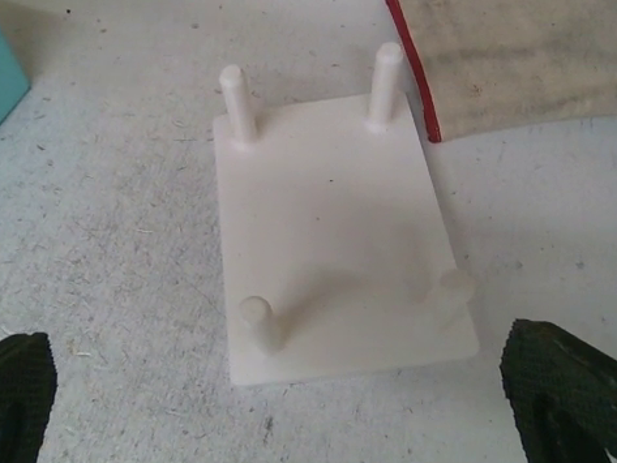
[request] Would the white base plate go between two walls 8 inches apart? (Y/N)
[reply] Y
